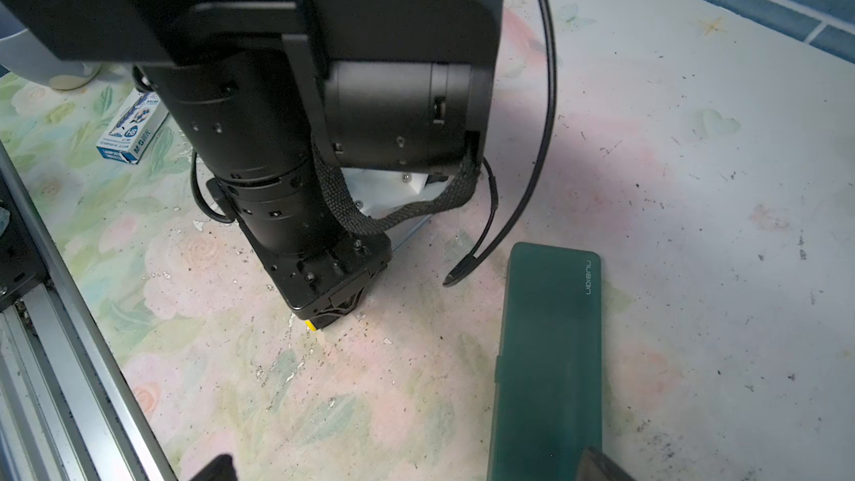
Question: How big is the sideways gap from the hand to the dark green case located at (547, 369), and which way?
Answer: Probably 10.4 cm right.

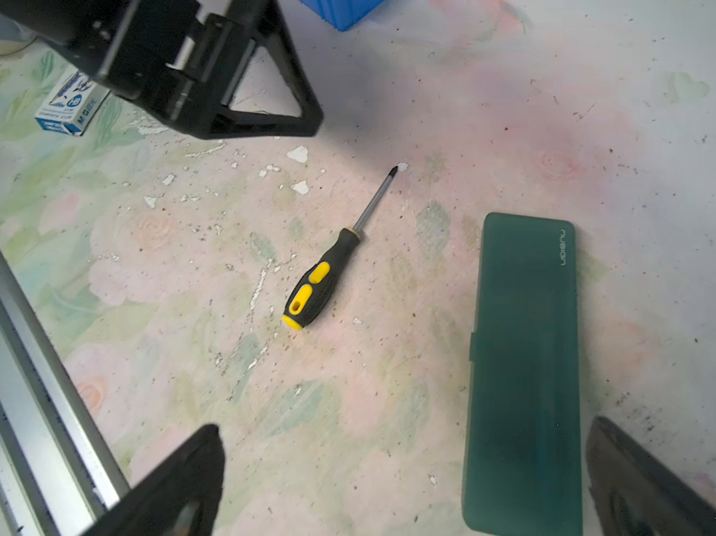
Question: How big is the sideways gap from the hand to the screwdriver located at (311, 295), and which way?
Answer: Probably 6.5 cm left.

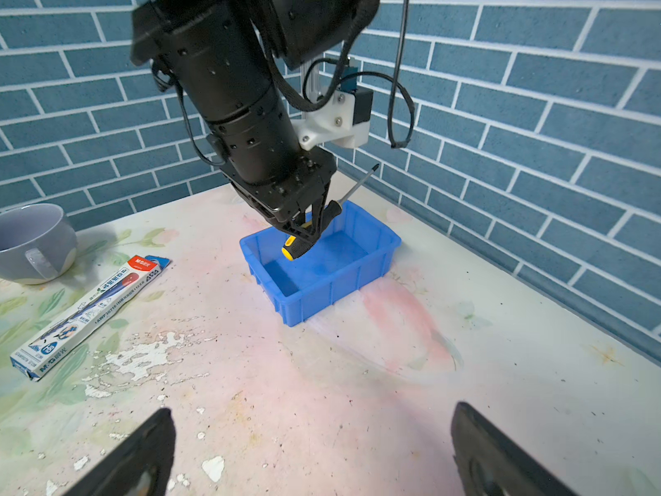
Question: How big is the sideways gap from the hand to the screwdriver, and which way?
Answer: Probably 1.1 cm left.

